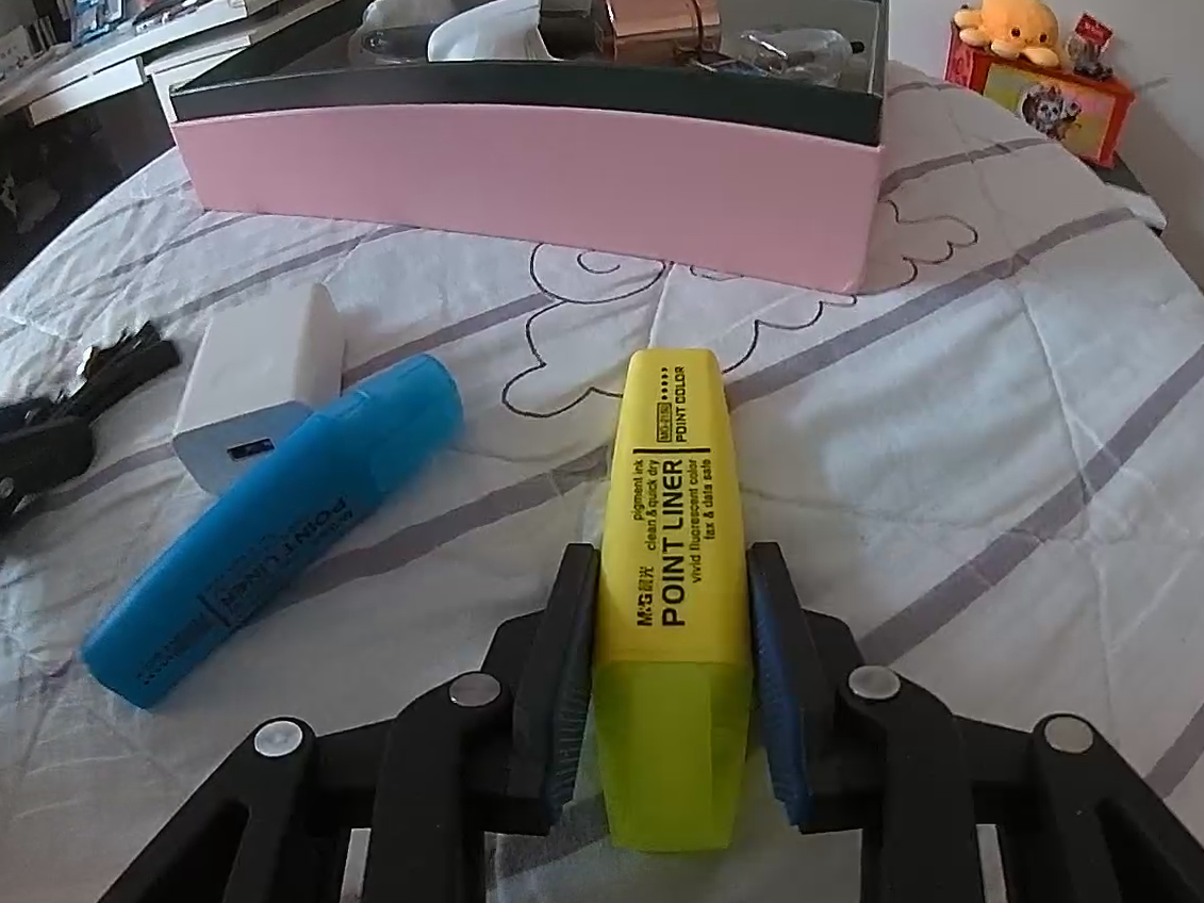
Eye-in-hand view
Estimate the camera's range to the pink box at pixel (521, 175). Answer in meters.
0.183 meters.
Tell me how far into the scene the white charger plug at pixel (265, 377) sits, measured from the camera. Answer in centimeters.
13.1 centimeters.
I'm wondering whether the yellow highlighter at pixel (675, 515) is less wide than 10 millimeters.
No.
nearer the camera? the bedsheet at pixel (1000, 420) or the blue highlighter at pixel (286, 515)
The blue highlighter.
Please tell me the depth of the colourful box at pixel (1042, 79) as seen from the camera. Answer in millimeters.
882 millimeters.
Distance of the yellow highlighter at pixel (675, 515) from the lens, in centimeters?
11.0 centimeters.
